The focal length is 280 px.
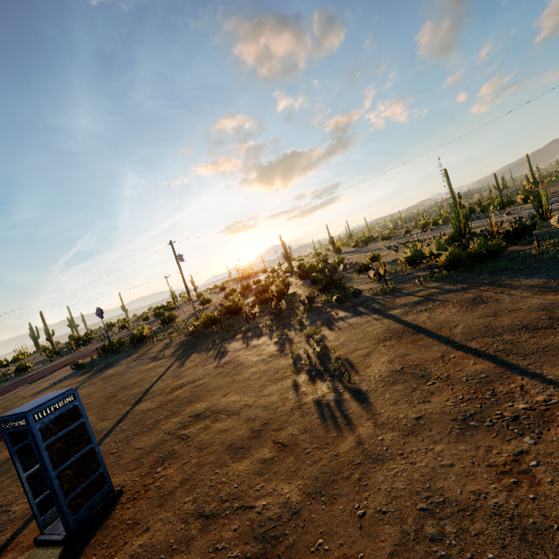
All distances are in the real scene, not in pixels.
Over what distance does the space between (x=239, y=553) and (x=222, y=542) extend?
427mm

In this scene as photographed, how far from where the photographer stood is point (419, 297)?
14.3m

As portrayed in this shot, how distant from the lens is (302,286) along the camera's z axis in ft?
103

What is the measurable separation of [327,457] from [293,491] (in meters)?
0.93

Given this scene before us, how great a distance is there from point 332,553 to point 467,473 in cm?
231

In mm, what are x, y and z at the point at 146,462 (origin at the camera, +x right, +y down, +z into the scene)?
(-3541, 4864, 7430)

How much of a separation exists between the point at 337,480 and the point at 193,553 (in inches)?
101

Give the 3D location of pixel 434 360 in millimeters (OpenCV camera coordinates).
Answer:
(4375, 2280, 7887)

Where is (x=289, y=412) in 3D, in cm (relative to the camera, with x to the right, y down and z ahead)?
(27, 361, 757)

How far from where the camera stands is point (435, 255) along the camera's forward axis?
22094mm

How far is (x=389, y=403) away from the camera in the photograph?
21.6 ft

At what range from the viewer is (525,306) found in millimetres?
9445

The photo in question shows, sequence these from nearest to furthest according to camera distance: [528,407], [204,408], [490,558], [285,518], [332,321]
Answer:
1. [490,558]
2. [285,518]
3. [528,407]
4. [204,408]
5. [332,321]

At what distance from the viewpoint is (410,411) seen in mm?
6012

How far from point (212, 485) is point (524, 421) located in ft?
19.6

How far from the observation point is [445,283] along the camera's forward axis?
610 inches

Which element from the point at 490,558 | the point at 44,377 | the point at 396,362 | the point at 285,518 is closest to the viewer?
the point at 490,558

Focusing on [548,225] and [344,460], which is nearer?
[344,460]

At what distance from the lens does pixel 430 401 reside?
20.3 ft

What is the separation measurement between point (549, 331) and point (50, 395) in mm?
12396

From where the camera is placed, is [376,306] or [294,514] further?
[376,306]

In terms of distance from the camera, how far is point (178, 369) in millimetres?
15164

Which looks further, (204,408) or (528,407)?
(204,408)
